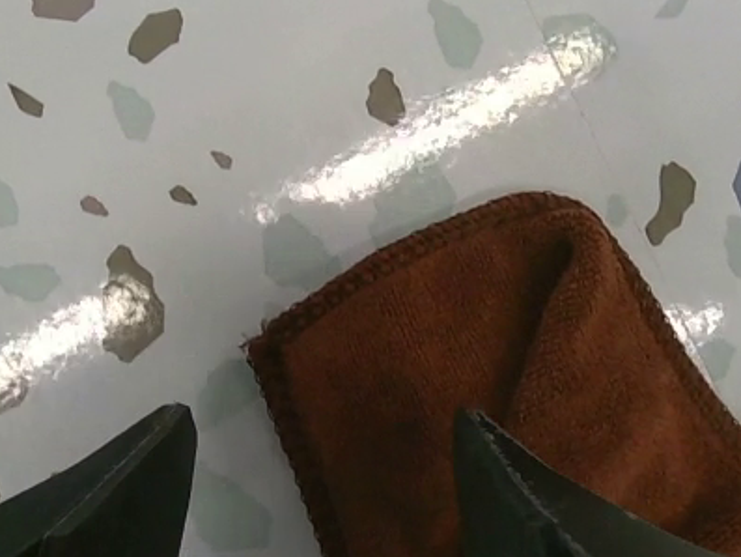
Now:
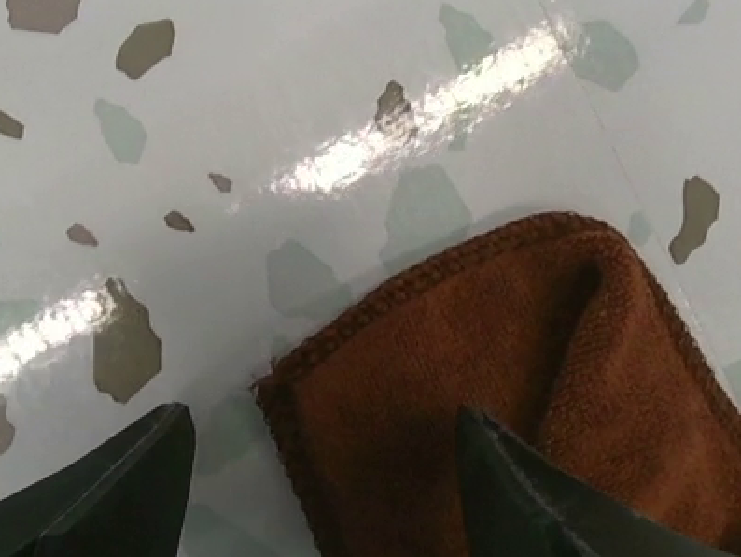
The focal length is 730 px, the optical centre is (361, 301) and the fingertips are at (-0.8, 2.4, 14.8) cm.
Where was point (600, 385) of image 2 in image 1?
[569, 354]
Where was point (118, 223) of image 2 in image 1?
[127, 195]
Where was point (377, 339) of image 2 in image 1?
[363, 307]
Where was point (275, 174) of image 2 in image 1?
[272, 153]
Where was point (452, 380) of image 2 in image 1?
[434, 349]
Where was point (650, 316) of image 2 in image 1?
[620, 291]
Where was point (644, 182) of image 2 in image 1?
[622, 166]
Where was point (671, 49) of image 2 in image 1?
[649, 41]
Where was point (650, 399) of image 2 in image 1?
[619, 369]
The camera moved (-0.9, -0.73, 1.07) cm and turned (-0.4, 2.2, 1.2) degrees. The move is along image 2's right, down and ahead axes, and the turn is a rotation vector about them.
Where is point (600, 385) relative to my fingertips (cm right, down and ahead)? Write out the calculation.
Same point in image 1: (569, 354)
Lens distortion: small
With the camera's turn undone = (569, 354) rotated by (0.4, -2.2, -1.2) degrees = (540, 344)
Disparity in x = 540 - 600 = -60 px
Pixels from centre = 540 - 361 = 179 px
Depth = (focal length * move right - pixels from centre * move ahead) / disparity = (730 * (-0.9) - 179 * 1.07) / (-60) = (-657 - 191.53) / (-60) = -848.53 / (-60) = 14.1 cm
Right of the camera = (x - centre x) * depth / focal length = (600 - 361) * 14.1 / 730 = 4.6 cm
Down from the camera = (y - centre y) * depth / focal length = (385 - 301) * 14.1 / 730 = 1.6 cm
Offset = (right, down, depth) - fingertips = (4.6, 1.6, 14.1) - (-0.8, 2.4, 14.8) = (5.4, -0.8, -0.7) cm
Between the fingers? no
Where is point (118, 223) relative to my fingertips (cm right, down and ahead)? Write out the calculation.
Same point in image 1: (127, 195)
Lens distortion: small
With the camera's turn undone = (127, 195) rotated by (0.4, -2.2, -1.2) degrees = (93, 194)
Disparity in y = 194 - 223 = -29 px
Pixels from centre = 194 - 301 = -107 px
Depth = (focal length * move down - pixels from centre * move ahead) / disparity = (730 * (-0.73) - (-107) * 1.07) / (-29) = (-532.9 - (-114.49)) / (-29) = -418.41 / (-29) = 14.4 cm
Right of the camera = (x - centre x) * depth / focal length = (118 - 361) * 14.4 / 730 = -4.8 cm
Down from the camera = (y - centre y) * depth / focal length = (223 - 301) * 14.4 / 730 = -1.5 cm
Offset = (right, down, depth) - fingertips = (-4.8, -1.5, 14.4) - (-0.8, 2.4, 14.8) = (-4.0, -3.9, -0.4) cm
Between the fingers? no
